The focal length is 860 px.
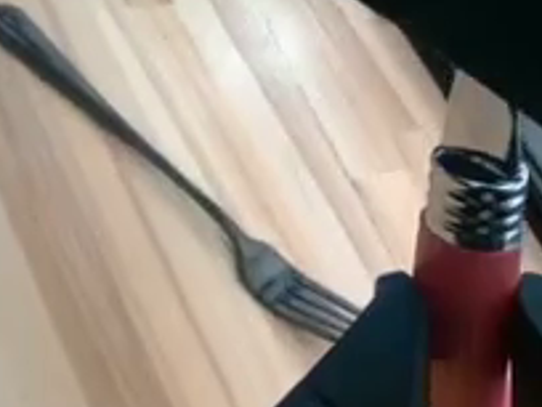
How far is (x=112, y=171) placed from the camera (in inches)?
13.95

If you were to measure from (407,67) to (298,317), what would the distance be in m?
0.21

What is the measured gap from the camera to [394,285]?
0.329 feet

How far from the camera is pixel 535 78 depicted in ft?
0.28

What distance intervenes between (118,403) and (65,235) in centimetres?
6.5

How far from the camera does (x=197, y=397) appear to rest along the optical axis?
0.32 m

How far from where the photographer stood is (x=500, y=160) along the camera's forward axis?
0.10 m

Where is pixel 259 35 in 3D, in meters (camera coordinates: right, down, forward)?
(-0.004, -0.087, 0.449)

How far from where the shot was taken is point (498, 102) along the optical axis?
9.5cm

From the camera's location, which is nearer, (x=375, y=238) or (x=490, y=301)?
(x=490, y=301)

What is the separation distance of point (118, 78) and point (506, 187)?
0.31 meters

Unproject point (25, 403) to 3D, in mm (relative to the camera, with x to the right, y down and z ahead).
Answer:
(-75, 62, 287)

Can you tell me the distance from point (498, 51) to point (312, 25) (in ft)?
1.31

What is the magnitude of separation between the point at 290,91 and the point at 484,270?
13.69 inches

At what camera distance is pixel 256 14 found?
1.502 ft

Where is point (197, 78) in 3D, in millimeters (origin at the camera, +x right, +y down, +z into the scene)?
(-32, -59, 408)

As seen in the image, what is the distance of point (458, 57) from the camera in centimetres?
8.9

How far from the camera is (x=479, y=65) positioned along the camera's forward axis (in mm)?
88

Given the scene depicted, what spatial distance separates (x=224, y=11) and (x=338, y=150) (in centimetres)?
9.3
